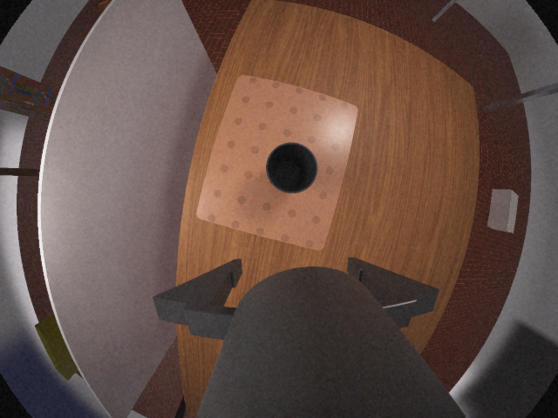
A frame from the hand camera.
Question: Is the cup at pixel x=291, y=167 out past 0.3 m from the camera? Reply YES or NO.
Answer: YES.

